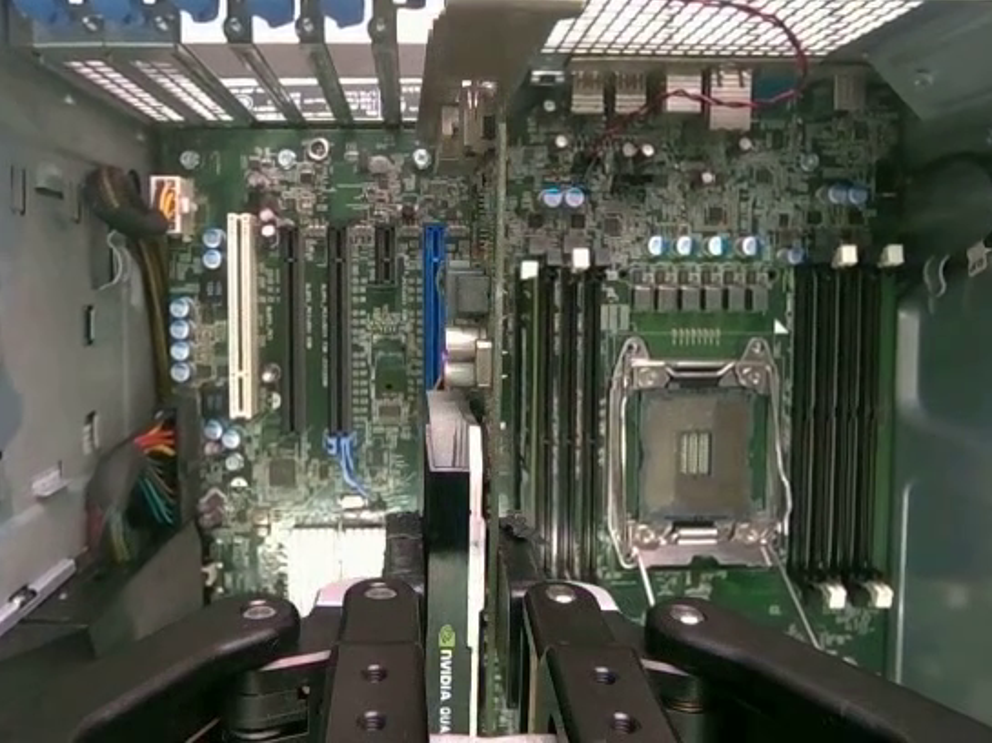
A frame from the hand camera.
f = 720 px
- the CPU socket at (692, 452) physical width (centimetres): 7.9
